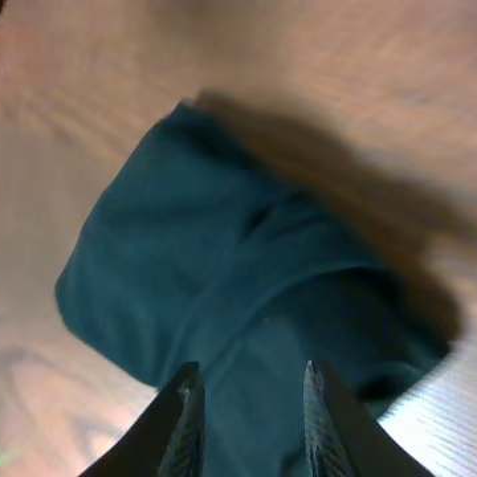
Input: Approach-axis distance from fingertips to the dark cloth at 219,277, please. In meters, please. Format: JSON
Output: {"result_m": 0.110}
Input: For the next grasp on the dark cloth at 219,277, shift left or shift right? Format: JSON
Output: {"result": "left"}
